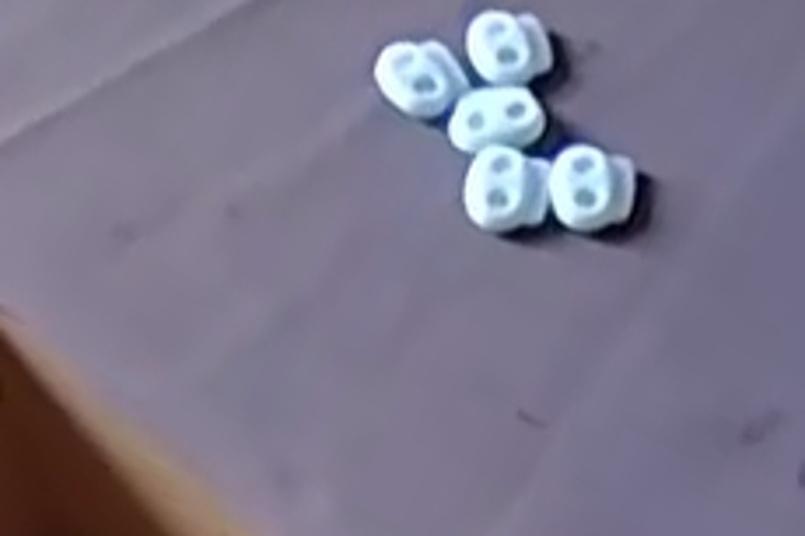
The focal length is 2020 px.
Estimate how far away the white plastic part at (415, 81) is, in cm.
49.5
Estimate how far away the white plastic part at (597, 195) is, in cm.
47.4
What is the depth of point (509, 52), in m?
0.499
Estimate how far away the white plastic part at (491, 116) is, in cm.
48.6
